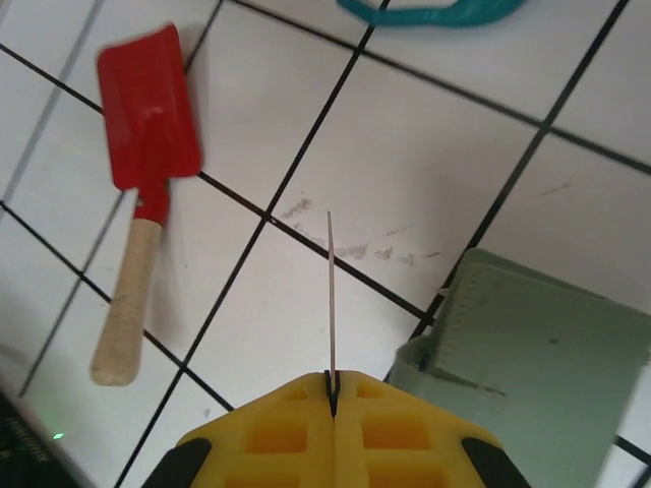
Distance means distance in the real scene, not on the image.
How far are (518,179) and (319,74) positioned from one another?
0.115m

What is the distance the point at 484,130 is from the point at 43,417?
32.3cm

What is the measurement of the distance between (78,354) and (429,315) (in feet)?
0.741

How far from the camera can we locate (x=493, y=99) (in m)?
0.184

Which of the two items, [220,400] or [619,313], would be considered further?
[220,400]

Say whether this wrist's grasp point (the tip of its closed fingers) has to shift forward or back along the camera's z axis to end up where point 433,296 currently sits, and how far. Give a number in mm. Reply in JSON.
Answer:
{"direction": "forward", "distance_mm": 93}

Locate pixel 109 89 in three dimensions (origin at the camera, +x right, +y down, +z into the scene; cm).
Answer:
(-13.5, -9.9, 24.8)

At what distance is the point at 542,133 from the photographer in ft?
0.577

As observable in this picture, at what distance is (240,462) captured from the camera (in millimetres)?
58

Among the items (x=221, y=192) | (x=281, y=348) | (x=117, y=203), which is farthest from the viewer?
(x=117, y=203)

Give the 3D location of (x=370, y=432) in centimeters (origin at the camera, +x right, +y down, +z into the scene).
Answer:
(0.8, 3.3, 7.1)

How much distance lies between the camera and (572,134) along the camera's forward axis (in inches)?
6.77

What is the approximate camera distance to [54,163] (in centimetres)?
28.2

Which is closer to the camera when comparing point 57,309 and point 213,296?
point 213,296

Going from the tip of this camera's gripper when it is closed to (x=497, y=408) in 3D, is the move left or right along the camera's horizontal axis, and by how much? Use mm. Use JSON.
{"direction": "right", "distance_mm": 59}

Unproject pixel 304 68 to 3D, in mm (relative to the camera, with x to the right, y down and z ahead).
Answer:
(-11, -99, 219)

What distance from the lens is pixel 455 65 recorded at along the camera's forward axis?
0.191m

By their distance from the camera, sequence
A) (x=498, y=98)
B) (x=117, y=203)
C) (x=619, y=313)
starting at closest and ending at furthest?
(x=619, y=313) → (x=498, y=98) → (x=117, y=203)

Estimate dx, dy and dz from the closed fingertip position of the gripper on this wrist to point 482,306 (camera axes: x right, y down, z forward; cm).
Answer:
(5.3, -1.4, 4.6)

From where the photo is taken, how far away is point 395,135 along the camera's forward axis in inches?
7.83

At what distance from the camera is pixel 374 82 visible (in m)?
0.205

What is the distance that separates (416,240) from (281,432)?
0.447ft

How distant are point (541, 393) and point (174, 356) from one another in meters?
0.190

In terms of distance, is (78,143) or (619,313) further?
(78,143)

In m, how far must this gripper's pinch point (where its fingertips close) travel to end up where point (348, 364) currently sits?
0.108

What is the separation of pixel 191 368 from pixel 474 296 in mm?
165

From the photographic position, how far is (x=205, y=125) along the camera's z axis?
239 millimetres
